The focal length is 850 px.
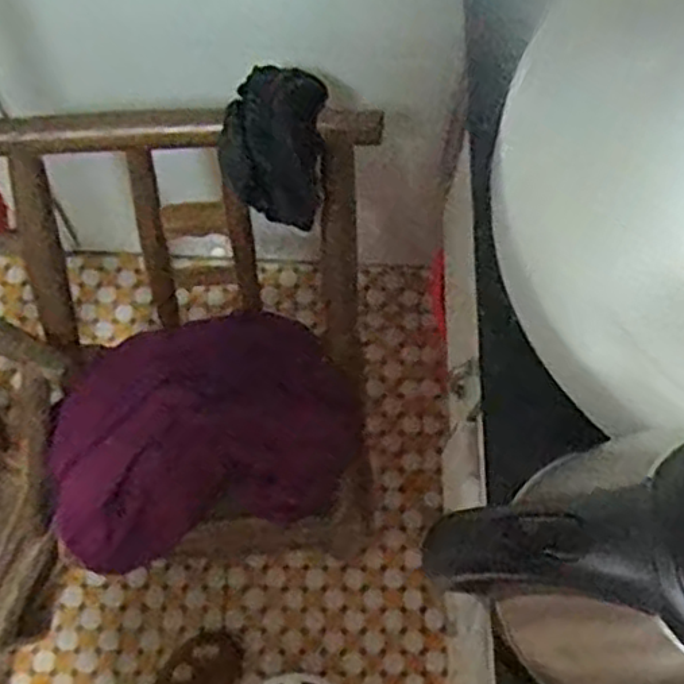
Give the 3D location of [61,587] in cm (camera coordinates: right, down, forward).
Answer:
(-41.6, 36.4, 128.5)

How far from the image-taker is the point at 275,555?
4.276 feet

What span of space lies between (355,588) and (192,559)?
25.1 cm

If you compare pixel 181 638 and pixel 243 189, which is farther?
pixel 181 638

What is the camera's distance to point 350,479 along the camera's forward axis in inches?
52.44

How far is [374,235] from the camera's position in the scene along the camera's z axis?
1369 millimetres

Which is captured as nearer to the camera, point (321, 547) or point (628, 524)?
point (628, 524)

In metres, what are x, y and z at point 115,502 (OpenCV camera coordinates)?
(-0.270, 0.191, 1.030)

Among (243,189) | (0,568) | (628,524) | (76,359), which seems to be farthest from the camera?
(0,568)

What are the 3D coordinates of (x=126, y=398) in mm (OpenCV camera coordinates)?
(-252, 66, 1007)

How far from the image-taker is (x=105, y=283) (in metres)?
1.405

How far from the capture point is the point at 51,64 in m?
0.995

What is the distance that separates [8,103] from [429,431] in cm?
76.4

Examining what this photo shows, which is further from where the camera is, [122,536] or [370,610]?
[370,610]

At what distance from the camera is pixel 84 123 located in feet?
2.745

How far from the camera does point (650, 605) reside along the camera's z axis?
1.094 feet

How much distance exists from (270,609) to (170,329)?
0.505 m

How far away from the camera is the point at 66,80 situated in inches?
40.11

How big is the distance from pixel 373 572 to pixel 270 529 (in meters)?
0.170

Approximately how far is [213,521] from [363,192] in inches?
21.80

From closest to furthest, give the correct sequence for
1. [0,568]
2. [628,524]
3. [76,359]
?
[628,524], [76,359], [0,568]

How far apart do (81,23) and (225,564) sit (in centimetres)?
78.6

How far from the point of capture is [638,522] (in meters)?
0.336
